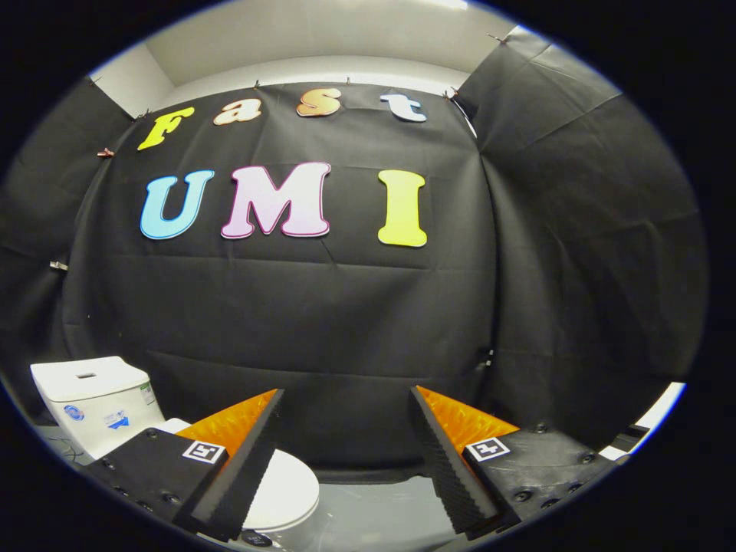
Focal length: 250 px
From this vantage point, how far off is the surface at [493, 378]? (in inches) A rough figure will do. 32
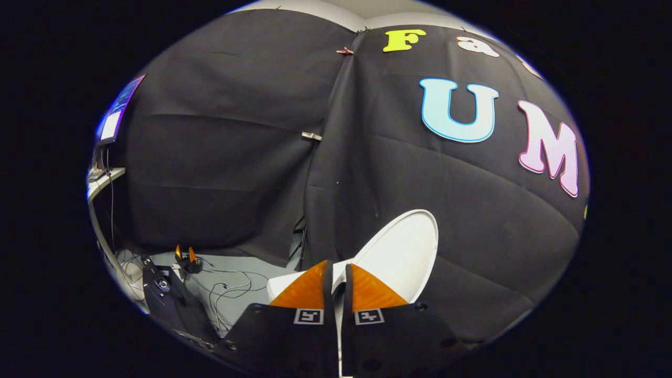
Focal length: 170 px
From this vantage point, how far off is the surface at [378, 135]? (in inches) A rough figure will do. 29
